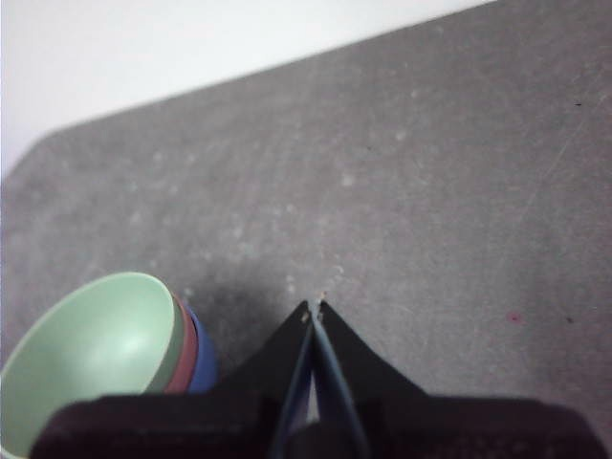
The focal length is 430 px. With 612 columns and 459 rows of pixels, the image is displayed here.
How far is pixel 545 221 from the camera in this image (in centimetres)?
38.5

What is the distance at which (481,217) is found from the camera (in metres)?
0.411

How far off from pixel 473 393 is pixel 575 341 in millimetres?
82

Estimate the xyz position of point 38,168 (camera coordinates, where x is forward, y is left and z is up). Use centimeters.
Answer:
(85.7, 54.4, 11.8)

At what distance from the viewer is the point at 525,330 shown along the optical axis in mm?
331

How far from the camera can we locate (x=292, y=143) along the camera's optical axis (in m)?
0.603

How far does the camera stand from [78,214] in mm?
681

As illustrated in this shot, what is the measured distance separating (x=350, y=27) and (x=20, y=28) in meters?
0.597

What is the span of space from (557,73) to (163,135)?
1.983ft

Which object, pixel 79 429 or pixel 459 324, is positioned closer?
pixel 79 429

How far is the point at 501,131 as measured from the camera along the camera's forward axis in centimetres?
47.5

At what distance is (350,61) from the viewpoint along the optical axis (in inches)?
27.56

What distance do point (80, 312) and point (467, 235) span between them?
35.4 centimetres

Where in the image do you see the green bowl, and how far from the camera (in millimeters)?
(92, 355), 391 millimeters

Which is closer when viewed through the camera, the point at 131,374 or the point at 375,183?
the point at 131,374

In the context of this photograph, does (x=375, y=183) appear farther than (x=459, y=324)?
Yes

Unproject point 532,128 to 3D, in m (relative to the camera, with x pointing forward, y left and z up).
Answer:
(0.461, -0.232, 0.106)

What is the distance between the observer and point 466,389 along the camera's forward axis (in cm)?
32.0
